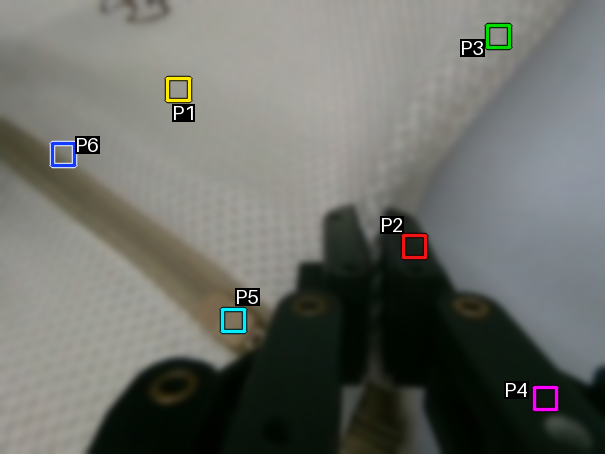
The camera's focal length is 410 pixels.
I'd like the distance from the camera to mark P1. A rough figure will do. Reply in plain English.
18 cm from the camera.

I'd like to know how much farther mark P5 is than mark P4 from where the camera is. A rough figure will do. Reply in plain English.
Mark P5 sits 5 cm further back.

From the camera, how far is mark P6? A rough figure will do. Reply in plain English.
17 cm from the camera.

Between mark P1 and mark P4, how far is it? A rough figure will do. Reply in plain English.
It's about 17 cm.

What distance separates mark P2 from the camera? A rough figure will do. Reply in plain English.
Maybe 8 cm.

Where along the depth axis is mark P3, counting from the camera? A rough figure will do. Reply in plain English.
11 cm or so.

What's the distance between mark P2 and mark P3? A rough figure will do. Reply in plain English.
My estimate is 7 cm.

